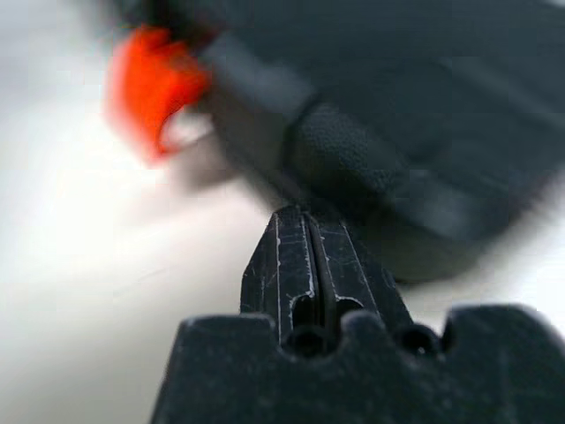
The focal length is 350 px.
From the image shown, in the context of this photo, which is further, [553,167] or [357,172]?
[553,167]

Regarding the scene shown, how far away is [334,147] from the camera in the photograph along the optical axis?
97 millimetres

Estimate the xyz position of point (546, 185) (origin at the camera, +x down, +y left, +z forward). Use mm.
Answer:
(-8, -86, 111)

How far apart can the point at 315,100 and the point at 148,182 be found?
76 mm

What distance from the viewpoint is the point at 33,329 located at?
0.382 ft

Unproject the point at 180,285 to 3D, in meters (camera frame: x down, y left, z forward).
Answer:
(0.026, 0.035, 0.124)

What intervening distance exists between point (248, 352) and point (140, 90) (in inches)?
4.19

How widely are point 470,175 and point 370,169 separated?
0.035m

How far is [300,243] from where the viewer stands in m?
0.083

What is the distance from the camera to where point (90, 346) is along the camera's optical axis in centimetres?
11.5

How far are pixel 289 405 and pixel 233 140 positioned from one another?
0.344 feet

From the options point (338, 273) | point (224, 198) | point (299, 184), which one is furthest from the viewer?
point (224, 198)

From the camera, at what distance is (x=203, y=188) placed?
0.143 metres

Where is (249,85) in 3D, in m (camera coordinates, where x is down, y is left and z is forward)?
(-0.041, 0.009, 0.114)

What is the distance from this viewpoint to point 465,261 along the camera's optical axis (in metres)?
0.108

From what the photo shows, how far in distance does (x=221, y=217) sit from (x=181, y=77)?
0.054m

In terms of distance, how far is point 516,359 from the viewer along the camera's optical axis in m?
0.051

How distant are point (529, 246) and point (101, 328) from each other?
0.167 metres

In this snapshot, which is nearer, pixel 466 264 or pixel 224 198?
pixel 466 264

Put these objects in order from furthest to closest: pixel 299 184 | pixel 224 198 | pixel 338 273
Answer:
pixel 224 198, pixel 299 184, pixel 338 273

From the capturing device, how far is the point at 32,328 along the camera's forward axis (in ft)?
0.382

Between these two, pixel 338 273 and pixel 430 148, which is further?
pixel 430 148

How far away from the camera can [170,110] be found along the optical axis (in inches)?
4.65
